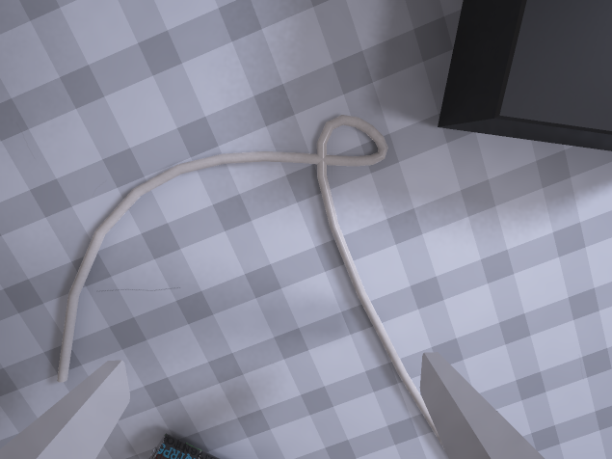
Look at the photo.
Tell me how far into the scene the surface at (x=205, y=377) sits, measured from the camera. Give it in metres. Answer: Looks like 0.153 m.
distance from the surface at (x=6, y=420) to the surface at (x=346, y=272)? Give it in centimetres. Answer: Approximately 16.5 cm.
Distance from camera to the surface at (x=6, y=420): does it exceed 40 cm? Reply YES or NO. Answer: NO.
